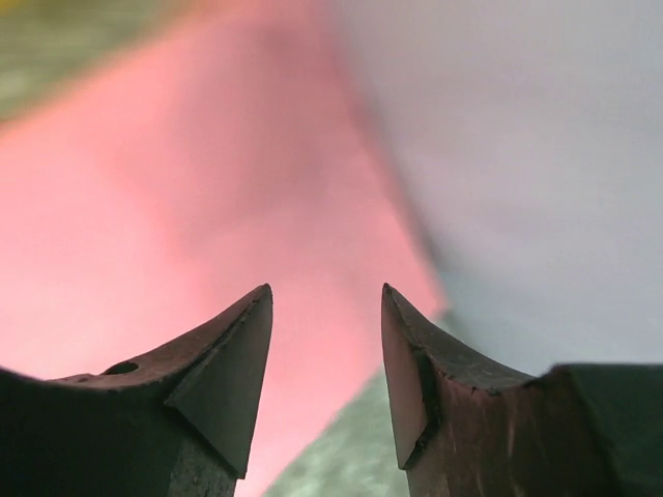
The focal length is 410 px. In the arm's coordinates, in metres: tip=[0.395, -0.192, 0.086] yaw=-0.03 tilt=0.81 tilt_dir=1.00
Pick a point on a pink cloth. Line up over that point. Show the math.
Pink cloth: pixel (171, 232)
Where the gripper would land: (270, 261)
Error right in the image ≈ -0.046 m
Error up in the image ≈ 0.019 m
Image right, in the arm's axes = (cos(yaw), sin(yaw)) = (cos(-0.03), sin(-0.03)) = (1.000, -0.030)
Image up, in the arm's axes = (-sin(yaw), cos(yaw)) = (0.030, 1.000)
Move = error right × image right + error up × image up = -0.046 × (1.000, -0.030) + 0.019 × (0.030, 1.000) = (-0.045, 0.020) m
New position = tip + move = (0.395, -0.192) + (-0.045, 0.020) = (0.350, -0.172) m
Length of the move = √((-0.045)² + 0.020²) = 0.049 m
Lined up before the move (within 0.02 m)? 0.049 ≥ 0.02, so no
